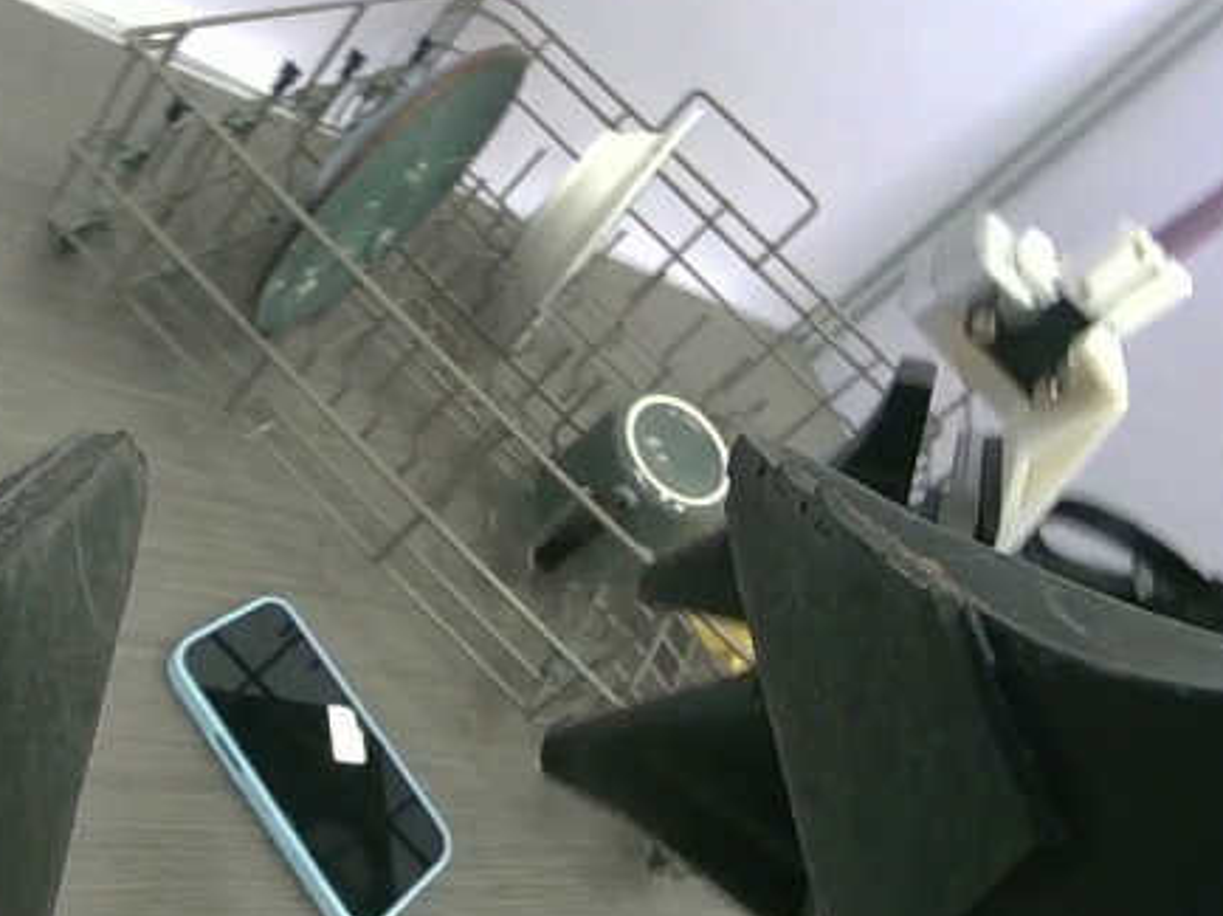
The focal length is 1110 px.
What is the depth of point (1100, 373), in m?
0.233
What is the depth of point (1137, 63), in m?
1.009
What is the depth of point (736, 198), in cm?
107.9
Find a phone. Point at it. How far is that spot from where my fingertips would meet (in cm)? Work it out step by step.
Where the fingertips would meet: at (431, 463), depth ~ 14.9 cm
Phone: at (288, 728), depth ~ 50.3 cm
Ahead = object depth - fingertip depth = 50.3 - 14.9 = 35.4 cm
Right of the fingertips ~ -7.3 cm
Down from the fingertips ~ 16.4 cm
Total distance = sqrt(ahead**2 + right**2 + down**2) = sqrt(35.4**2 + (-7.3)**2 + 16.4**2) = 39.7 cm
